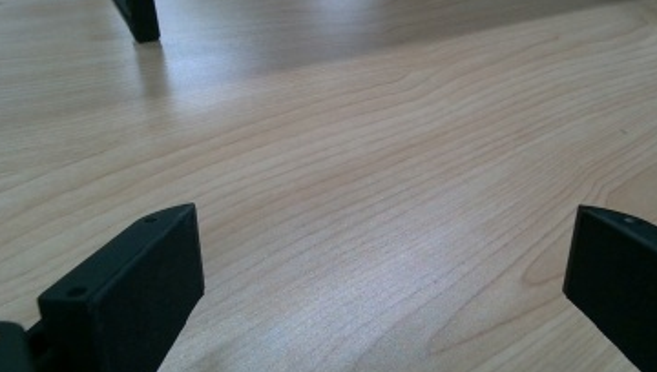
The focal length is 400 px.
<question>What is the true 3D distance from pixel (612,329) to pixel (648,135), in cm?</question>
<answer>22.5</answer>
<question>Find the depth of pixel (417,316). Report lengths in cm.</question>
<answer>14.5</answer>
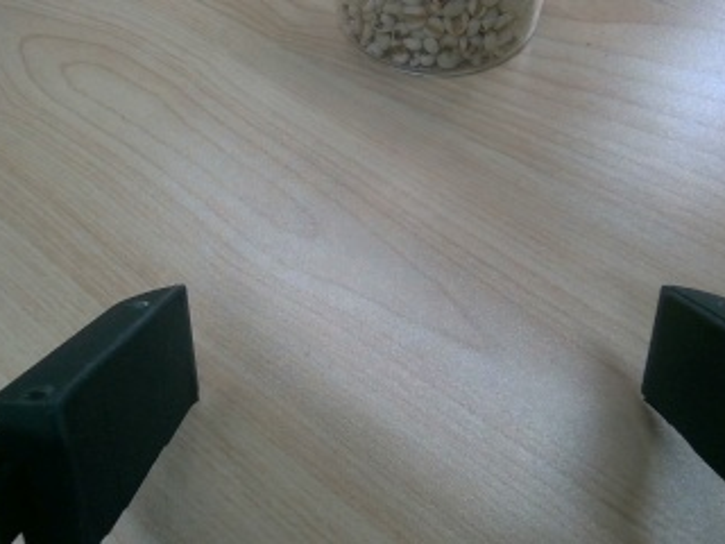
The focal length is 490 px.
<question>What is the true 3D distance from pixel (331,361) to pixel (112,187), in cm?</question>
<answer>10.4</answer>
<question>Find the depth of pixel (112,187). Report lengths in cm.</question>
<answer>17.7</answer>
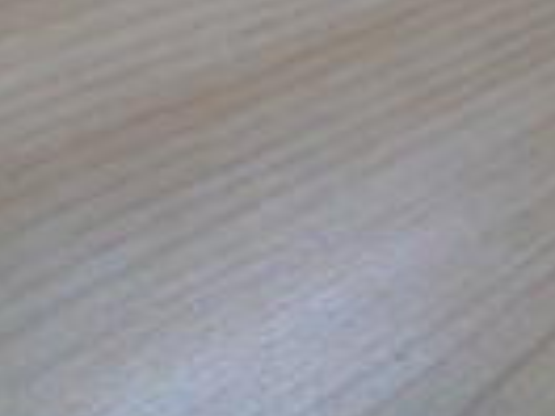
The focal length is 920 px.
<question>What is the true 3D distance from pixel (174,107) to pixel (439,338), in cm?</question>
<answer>7.0</answer>
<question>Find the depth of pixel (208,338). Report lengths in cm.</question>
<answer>15.6</answer>
